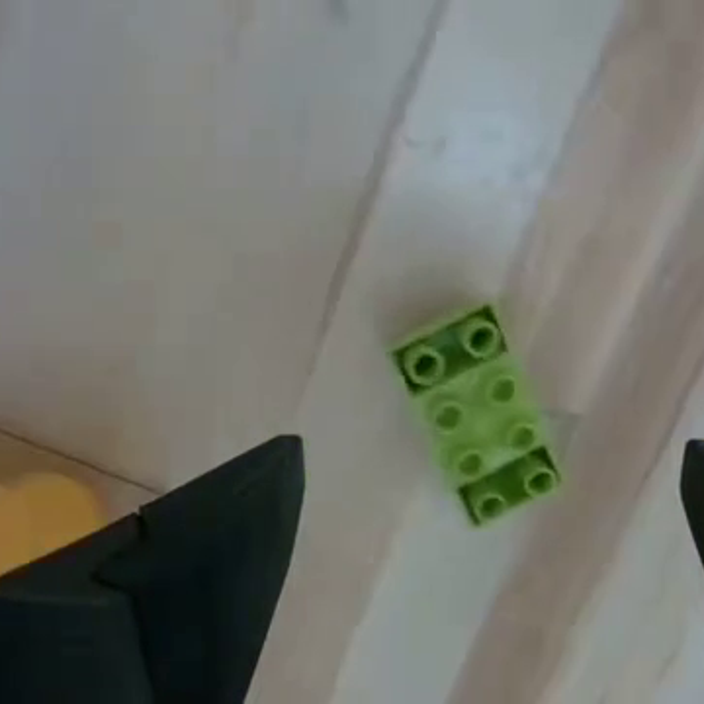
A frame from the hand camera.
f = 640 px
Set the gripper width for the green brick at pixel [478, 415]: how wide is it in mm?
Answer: around 29 mm
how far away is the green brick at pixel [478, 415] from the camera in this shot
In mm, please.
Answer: around 174 mm
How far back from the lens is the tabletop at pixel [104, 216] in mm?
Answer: around 156 mm
